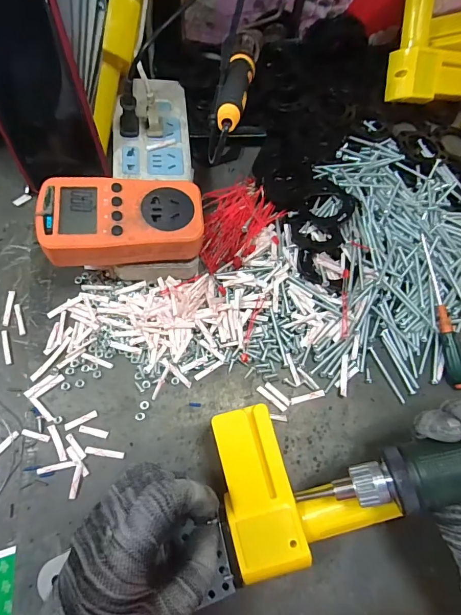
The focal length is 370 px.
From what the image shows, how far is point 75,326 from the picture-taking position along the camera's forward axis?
1.079ft

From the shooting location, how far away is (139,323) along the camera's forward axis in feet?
1.066

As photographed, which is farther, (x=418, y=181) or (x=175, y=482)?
(x=418, y=181)

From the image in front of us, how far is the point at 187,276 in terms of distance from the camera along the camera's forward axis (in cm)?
34.1

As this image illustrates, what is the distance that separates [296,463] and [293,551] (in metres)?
0.078

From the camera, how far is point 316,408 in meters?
0.329

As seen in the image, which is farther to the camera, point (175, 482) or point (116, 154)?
point (116, 154)

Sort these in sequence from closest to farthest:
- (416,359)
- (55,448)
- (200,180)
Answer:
(55,448), (416,359), (200,180)

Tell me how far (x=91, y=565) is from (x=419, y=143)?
1.679ft

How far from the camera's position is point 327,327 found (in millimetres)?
348

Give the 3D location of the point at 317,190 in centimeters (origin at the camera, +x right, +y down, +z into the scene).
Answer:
(8.8, -11.9, 39.3)

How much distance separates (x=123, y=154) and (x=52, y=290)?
0.490ft

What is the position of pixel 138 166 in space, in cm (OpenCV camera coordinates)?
(-8.9, -13.5, 36.3)

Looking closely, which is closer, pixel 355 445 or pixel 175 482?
pixel 175 482

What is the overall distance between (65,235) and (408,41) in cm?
43.2

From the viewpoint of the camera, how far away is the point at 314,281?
0.358 m

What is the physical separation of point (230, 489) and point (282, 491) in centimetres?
3.6

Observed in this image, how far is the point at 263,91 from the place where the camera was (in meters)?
0.417

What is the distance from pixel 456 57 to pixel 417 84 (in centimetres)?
5.8

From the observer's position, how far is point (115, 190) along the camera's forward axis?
1.001 ft

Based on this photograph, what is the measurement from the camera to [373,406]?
33.8cm

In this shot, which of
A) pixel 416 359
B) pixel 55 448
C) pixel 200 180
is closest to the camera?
pixel 55 448

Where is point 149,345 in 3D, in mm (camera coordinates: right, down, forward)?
(-71, 33, 321)
